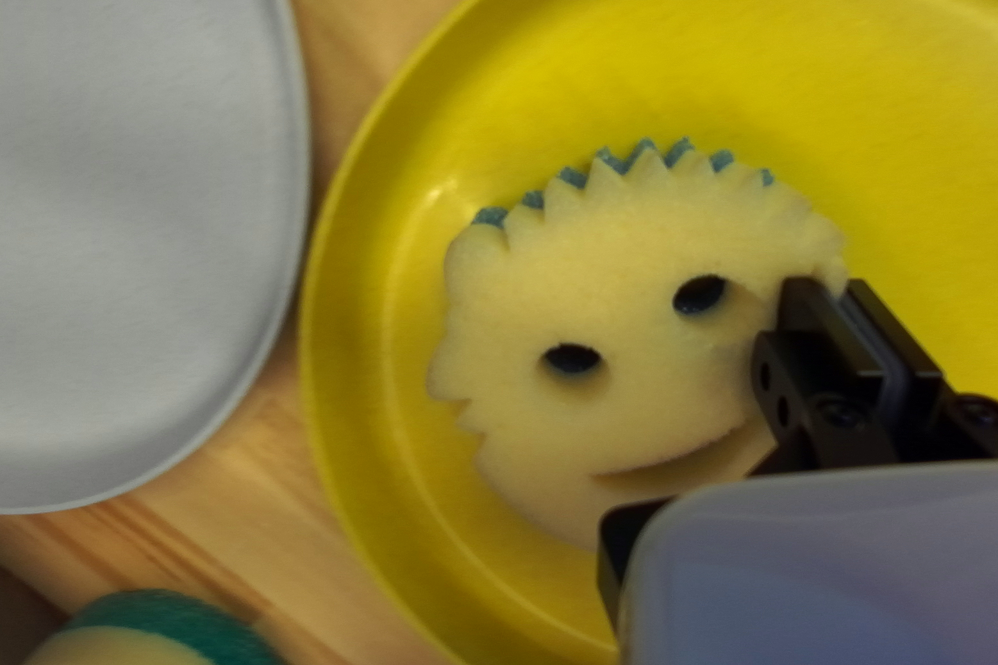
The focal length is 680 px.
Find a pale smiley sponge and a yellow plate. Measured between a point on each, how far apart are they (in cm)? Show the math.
Pale smiley sponge: pixel (625, 255), depth ≈ 14.9 cm
Yellow plate: pixel (382, 359), depth ≈ 20.7 cm
Offset in the image plane ≈ 7.1 cm
Depth offset = 20.7 - 14.9 = 5.8 cm
Straight-line distance = √(offset in the image plane² + depth offset²) = √(7.1² + 5.8²) = 9.2 cm
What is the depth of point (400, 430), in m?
0.216
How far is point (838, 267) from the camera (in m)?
0.147
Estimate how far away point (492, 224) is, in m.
0.157
